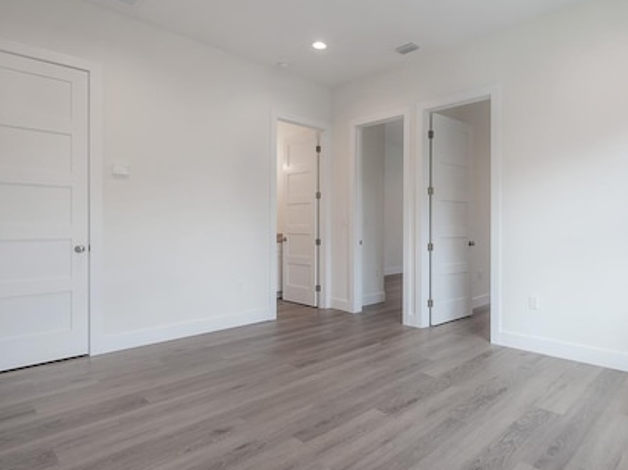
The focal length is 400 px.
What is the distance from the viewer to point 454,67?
3.95 m

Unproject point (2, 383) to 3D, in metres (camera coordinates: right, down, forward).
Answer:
(-2.14, 1.04, 3.24)

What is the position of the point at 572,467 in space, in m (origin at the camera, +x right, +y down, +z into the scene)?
(1.21, 1.09, 1.73)

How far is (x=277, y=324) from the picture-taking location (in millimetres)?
4730

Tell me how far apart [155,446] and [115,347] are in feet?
6.29

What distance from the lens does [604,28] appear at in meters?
2.87

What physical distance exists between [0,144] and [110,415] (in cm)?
222

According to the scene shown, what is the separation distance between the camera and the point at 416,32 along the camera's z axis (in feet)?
12.2

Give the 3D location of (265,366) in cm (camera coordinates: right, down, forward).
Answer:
(-36, 104, 332)

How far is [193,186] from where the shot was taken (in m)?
4.33

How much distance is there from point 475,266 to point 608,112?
2.93 meters

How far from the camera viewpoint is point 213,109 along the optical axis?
4.44 metres

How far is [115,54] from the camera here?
3875 mm

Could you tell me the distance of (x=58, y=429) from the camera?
249 centimetres

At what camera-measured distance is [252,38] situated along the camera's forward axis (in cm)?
413

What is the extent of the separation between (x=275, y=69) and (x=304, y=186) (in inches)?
62.7

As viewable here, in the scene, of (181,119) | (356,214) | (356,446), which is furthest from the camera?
(356,214)

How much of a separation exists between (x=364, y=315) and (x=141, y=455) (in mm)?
3315

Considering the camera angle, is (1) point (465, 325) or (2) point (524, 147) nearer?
(2) point (524, 147)

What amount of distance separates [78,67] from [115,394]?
104 inches

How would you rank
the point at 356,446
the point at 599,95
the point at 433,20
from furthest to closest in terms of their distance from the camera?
the point at 433,20, the point at 599,95, the point at 356,446

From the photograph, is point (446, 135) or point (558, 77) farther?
point (446, 135)
